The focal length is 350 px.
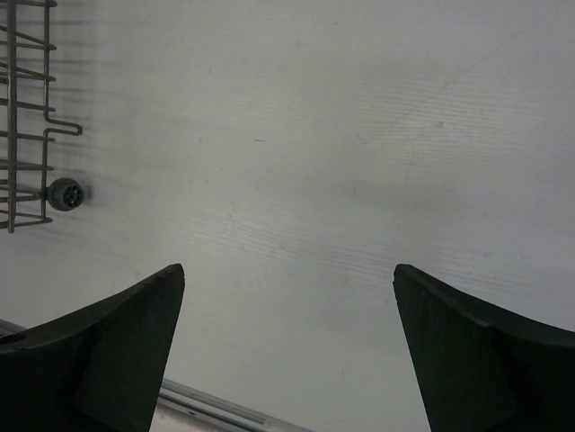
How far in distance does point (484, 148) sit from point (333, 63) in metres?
0.13

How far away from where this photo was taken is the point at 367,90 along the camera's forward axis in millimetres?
280

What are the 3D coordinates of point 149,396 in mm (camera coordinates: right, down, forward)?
(-46, 58, 113)

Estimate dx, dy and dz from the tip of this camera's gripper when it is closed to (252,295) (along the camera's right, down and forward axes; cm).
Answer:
(-3.6, 5.2, 19.5)

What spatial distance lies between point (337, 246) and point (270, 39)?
18.7cm

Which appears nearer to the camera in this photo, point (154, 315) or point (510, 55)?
point (154, 315)

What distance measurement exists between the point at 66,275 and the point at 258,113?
1.042 feet

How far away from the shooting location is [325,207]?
305 mm

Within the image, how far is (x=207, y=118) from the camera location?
0.33m

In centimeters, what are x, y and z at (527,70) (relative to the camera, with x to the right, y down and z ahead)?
(16.3, -10.2, 24.2)

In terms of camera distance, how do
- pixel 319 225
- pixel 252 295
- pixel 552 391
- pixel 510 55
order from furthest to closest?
pixel 252 295, pixel 319 225, pixel 510 55, pixel 552 391

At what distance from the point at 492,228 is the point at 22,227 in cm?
52.5

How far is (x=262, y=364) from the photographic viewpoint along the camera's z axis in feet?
1.15

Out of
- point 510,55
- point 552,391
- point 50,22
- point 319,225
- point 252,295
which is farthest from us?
point 50,22

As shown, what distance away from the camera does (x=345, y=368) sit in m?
0.32

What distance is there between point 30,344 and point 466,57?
0.29 meters

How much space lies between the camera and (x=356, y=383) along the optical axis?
0.32 meters

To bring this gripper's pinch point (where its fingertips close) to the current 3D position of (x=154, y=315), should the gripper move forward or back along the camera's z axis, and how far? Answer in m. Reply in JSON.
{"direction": "back", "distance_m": 0.030}

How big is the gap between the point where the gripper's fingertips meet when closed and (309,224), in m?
0.17

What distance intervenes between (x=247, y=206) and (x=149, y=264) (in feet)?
0.45

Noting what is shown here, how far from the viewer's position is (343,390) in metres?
0.32

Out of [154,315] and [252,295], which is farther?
[252,295]

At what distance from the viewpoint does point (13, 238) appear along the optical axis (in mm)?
454

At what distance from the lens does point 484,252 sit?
26.7 cm

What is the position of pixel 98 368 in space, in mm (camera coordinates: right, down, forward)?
(-47, 36, 84)

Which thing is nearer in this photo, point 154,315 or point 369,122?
point 154,315

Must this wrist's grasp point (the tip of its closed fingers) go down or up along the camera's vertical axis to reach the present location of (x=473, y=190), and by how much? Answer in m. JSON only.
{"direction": "up", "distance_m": 0.044}
